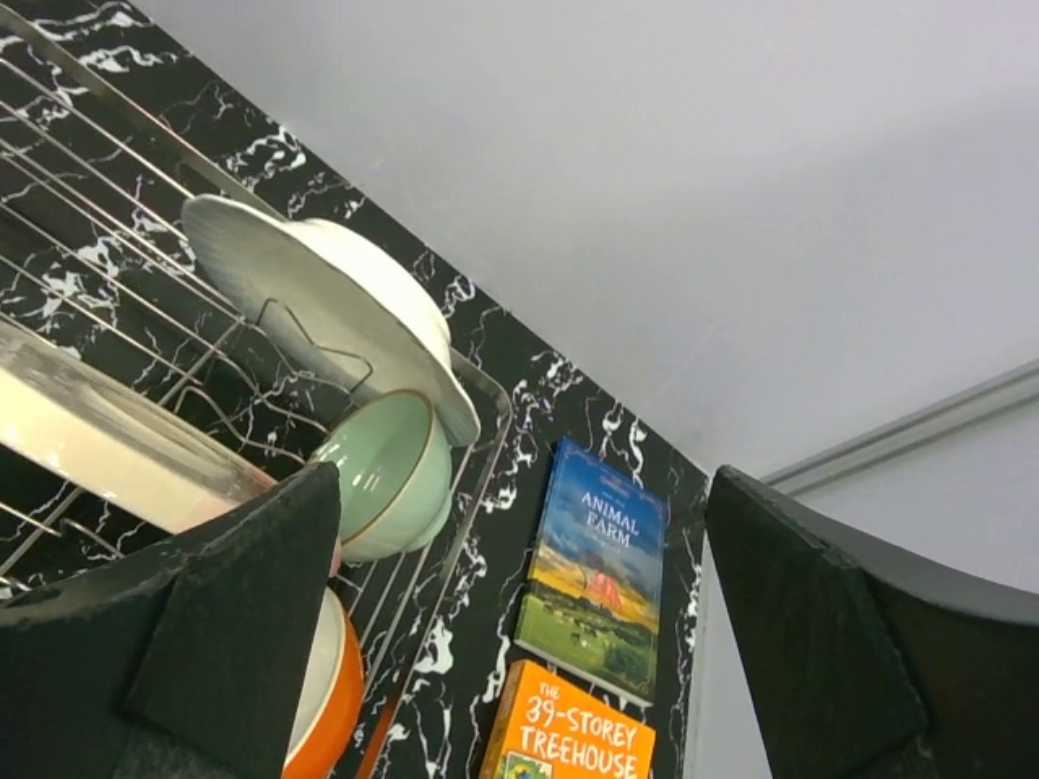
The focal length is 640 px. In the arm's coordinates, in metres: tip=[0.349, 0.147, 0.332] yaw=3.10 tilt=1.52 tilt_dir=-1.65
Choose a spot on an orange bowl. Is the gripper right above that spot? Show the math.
Orange bowl: at (333, 682)
Spot straight below the gripper: (197, 702)
Error right in the image ~ 0.029 m
Error up in the image ~ -0.009 m (measured parallel to the ground, though from here the point appears above the landing spot)
Image right, in the arm's axes = (cos(yaw), sin(yaw)) = (cos(3.10), sin(3.10)) = (-0.999, 0.042)
Image up, in the arm's axes = (-sin(yaw), cos(yaw)) = (-0.042, -0.999)
Move = error right * image right + error up * image up = 0.029 * (-0.999, 0.042) + (-0.009) * (-0.042, -0.999) = (-0.029, 0.010) m
Target = tip + move = (0.349, 0.147) + (-0.029, 0.010) = (0.320, 0.157) m
Length of the move = sqrt((-0.029)**2 + 0.010**2) = 0.031 m
Lined up (within 0.02 m)? 0.031 >= 0.02, so no
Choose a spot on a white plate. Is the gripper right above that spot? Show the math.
White plate: at (73, 421)
Spot straight below the gripper: (197, 702)
Error right in the image ~ -0.096 m
Error up in the image ~ 0.038 m
Image right, in the arm's axes = (cos(yaw), sin(yaw)) = (cos(3.10), sin(3.10)) = (-0.999, 0.042)
Image up, in the arm's axes = (-sin(yaw), cos(yaw)) = (-0.042, -0.999)
Move = error right * image right + error up * image up = -0.096 * (-0.999, 0.042) + 0.038 * (-0.042, -0.999) = (0.094, -0.042) m
Target = tip + move = (0.349, 0.147) + (0.094, -0.042) = (0.443, 0.105) m
Length of the move = sqrt(0.094**2 + (-0.042)**2) = 0.103 m
Lined up (within 0.02 m)? 0.103 >= 0.02, so no
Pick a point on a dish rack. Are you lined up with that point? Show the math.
Dish rack: at (99, 279)
Spot straight below the gripper: (197, 702)
Error right in the image ~ -0.140 m
Error up in the image ~ 0.250 m
Image right, in the arm's axes = (cos(yaw), sin(yaw)) = (cos(3.10), sin(3.10)) = (-0.999, 0.042)
Image up, in the arm's axes = (-sin(yaw), cos(yaw)) = (-0.042, -0.999)
Move = error right * image right + error up * image up = -0.140 * (-0.999, 0.042) + 0.250 * (-0.042, -0.999) = (0.129, -0.256) m
Target = tip + move = (0.349, 0.147) + (0.129, -0.256) = (0.478, -0.109) m
Length of the move = sqrt(0.129**2 + (-0.256)**2) = 0.287 m
Lined up (within 0.02 m)? 0.287 >= 0.02, so no
